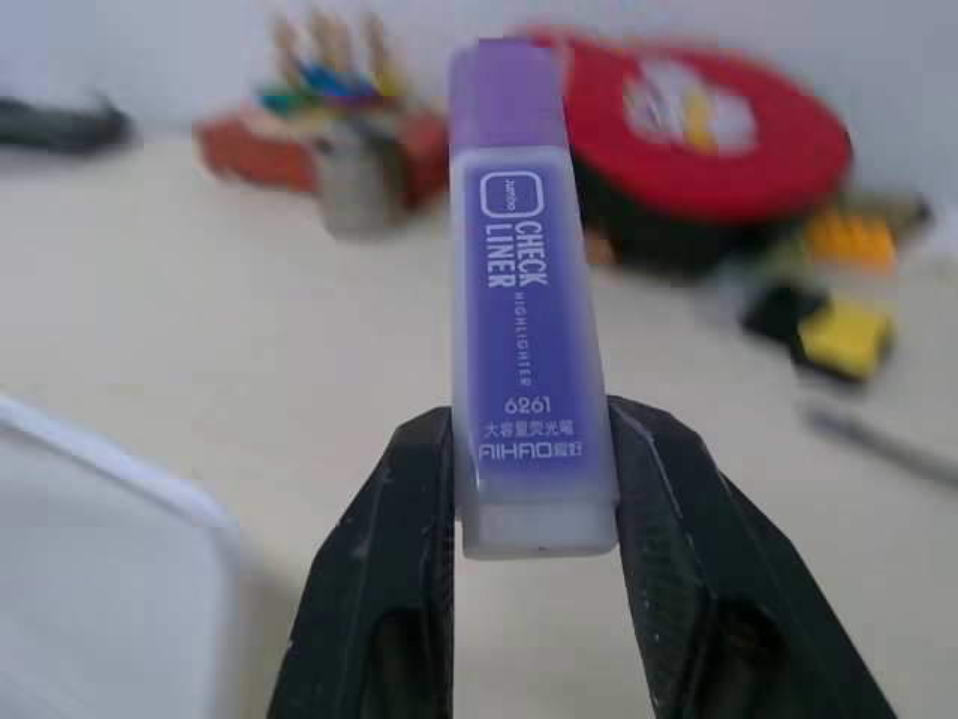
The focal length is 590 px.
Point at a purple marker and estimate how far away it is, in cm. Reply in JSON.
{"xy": [536, 490], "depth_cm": 8.6}
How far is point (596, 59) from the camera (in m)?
0.428
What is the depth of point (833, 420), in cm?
30.1
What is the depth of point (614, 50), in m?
0.440
